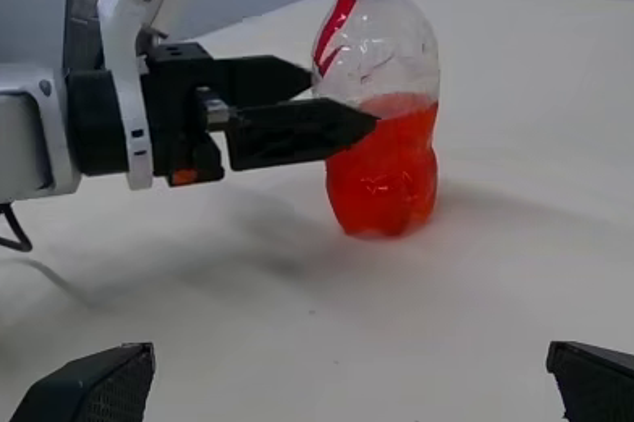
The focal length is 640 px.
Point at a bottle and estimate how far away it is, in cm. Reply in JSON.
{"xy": [376, 54], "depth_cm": 30.3}
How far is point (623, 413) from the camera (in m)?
0.082
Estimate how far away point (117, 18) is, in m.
0.267
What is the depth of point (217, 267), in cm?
37.0
